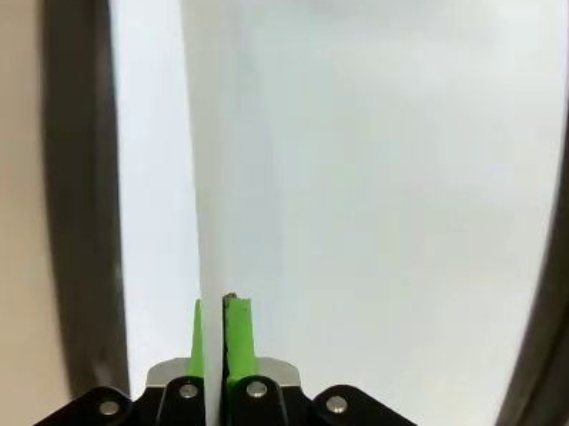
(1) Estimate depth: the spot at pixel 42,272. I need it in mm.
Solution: 319 mm.
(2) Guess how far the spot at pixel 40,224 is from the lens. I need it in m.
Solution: The camera is 0.304 m from the spot at pixel 40,224.
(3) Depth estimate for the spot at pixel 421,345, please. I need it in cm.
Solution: I'd estimate 23.9 cm.
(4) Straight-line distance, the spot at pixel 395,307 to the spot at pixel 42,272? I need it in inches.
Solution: That's roughly 9.0 in.
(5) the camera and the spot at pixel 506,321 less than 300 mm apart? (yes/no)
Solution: Yes
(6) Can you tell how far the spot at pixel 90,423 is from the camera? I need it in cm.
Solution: 9.0 cm from the camera.
